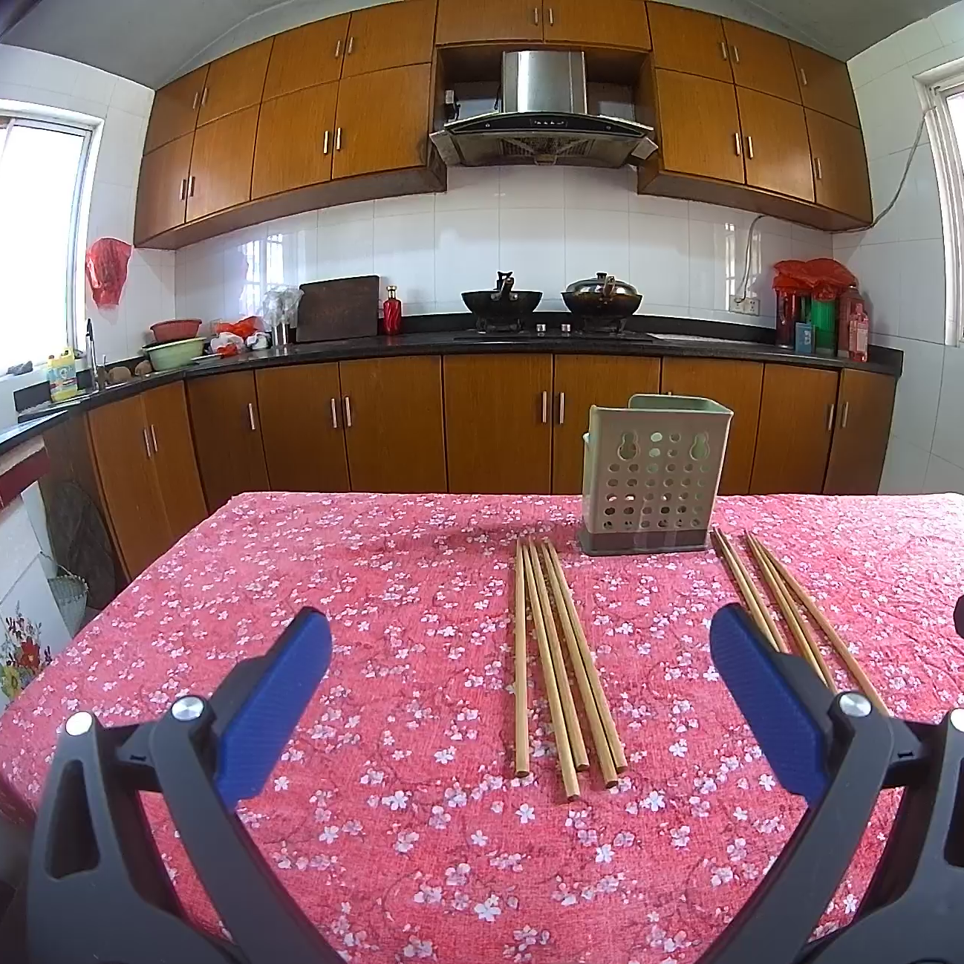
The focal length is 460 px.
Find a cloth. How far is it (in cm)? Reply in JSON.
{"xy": [396, 819], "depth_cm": 16.7}
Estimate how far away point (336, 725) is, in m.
0.22
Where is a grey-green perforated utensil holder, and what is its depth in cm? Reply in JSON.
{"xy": [656, 454], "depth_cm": 38.2}
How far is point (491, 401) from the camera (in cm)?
149.5
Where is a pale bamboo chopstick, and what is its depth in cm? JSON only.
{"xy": [569, 601], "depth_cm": 33.7}
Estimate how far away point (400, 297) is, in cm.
188.0
